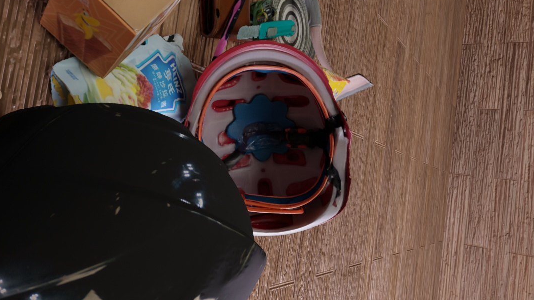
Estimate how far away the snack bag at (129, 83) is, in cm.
51.3
